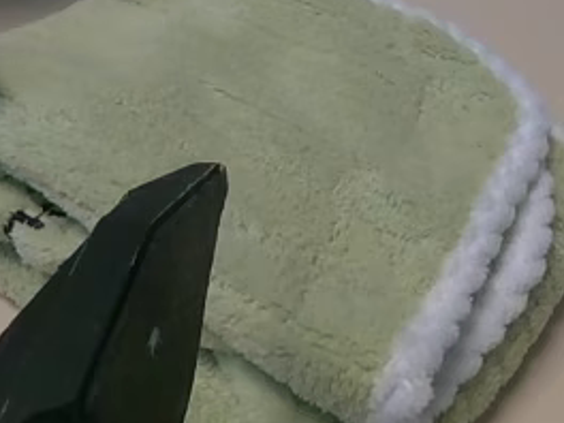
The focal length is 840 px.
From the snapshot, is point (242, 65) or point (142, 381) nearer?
point (142, 381)

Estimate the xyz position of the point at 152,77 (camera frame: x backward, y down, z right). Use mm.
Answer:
(-232, -37, -35)

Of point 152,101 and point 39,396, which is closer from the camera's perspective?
point 39,396

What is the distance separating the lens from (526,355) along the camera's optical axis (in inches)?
8.32

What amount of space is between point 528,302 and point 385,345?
1.77 inches

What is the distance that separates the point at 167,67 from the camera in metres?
0.24

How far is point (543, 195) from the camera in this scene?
21.3cm

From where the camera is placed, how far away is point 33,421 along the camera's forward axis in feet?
0.26

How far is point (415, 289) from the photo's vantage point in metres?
0.19

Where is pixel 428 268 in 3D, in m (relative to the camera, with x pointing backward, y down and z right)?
(-0.192, 0.013, 0.033)

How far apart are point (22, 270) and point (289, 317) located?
0.08 m

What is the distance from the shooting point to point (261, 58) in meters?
0.24

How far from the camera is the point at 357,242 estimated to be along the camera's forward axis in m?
0.20

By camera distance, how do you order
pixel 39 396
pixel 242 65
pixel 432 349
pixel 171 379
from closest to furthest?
pixel 39 396 < pixel 171 379 < pixel 432 349 < pixel 242 65

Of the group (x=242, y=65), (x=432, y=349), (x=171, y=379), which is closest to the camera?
(x=171, y=379)

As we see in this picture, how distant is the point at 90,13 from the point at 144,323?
18.0 cm

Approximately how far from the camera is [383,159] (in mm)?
215

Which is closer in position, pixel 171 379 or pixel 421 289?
pixel 171 379

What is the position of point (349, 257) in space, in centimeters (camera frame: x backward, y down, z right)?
(-19.5, 1.0, 1.6)

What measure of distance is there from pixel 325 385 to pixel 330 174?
5.6 cm

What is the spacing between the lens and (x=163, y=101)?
22.6 centimetres

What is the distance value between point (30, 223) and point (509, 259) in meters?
0.12
